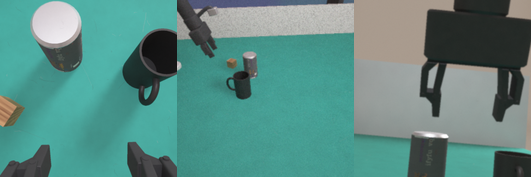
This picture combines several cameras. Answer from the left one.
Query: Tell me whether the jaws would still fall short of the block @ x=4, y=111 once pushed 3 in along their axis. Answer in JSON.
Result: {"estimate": true}
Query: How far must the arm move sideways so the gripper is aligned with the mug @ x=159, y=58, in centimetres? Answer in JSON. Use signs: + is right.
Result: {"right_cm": 13.1}
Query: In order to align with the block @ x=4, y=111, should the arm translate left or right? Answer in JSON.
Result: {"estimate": "left"}
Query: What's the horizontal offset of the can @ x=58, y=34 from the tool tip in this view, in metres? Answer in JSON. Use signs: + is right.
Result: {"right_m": -0.036}
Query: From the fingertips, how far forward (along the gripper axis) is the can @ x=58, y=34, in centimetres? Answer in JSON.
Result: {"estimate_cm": 8.1}
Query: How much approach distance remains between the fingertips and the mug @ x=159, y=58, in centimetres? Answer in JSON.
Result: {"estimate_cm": 16.7}
